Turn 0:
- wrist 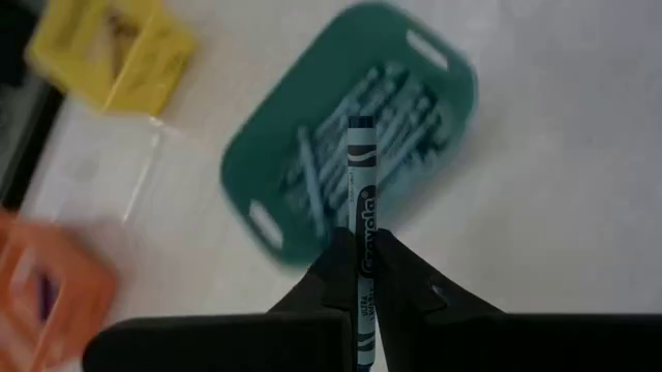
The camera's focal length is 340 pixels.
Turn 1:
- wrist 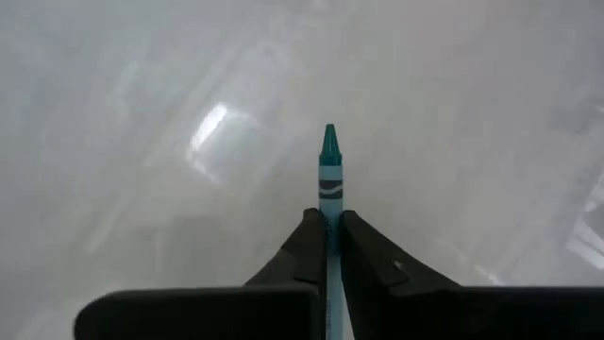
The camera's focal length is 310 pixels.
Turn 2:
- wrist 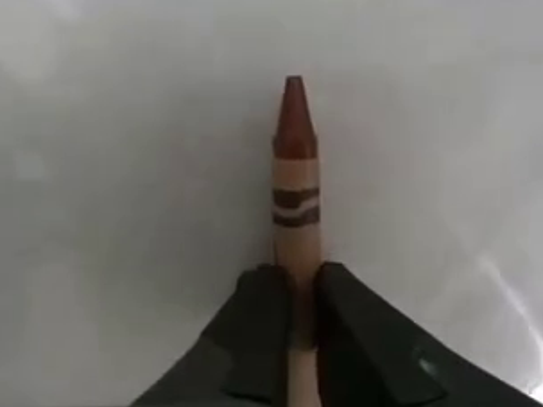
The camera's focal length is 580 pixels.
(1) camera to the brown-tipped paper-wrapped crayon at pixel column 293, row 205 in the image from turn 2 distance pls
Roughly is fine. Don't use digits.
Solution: ninety-two millimetres
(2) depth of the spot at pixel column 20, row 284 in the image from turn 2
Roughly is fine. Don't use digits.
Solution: ninety-five millimetres
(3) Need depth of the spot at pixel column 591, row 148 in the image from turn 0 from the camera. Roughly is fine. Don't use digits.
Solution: one hundred ninety-three millimetres
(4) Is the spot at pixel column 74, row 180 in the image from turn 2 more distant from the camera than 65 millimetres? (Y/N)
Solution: Y
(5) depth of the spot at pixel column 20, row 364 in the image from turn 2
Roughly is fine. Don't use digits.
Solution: ninety-eight millimetres
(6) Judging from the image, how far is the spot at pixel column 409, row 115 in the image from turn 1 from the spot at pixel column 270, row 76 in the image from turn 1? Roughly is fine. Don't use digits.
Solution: sixty millimetres
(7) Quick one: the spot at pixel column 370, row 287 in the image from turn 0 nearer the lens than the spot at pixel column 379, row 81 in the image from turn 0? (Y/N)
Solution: Y
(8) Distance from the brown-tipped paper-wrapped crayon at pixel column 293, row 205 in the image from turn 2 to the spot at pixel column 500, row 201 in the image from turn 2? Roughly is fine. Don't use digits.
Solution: thirty-seven millimetres
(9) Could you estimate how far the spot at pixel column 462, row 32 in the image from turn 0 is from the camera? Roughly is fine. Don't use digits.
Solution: two hundred thirty millimetres
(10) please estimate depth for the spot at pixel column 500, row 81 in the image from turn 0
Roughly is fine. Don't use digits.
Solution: two hundred seventeen millimetres
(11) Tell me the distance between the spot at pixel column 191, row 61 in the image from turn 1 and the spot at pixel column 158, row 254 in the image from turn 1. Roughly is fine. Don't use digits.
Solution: seventy-four millimetres
